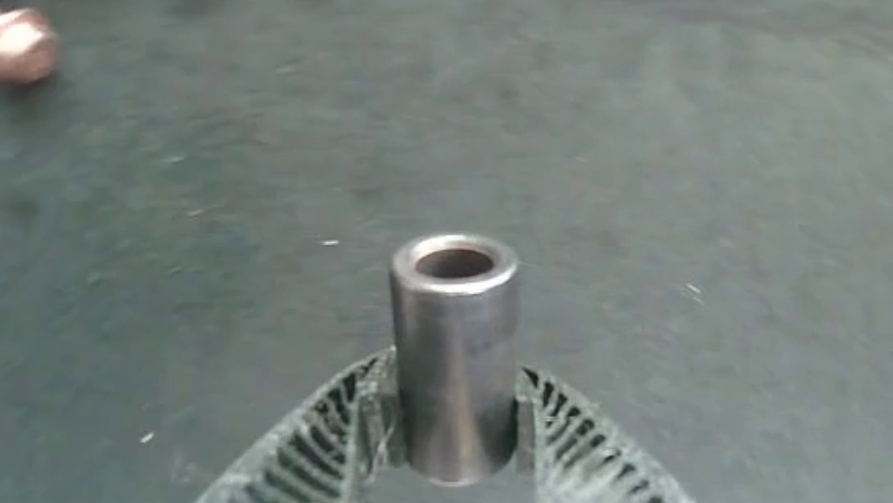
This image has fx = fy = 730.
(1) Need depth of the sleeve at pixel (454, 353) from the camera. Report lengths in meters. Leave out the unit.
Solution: 0.113
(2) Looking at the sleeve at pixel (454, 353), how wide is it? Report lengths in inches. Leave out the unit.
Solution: 0.8
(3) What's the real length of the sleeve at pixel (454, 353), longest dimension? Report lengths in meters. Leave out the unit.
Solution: 0.042
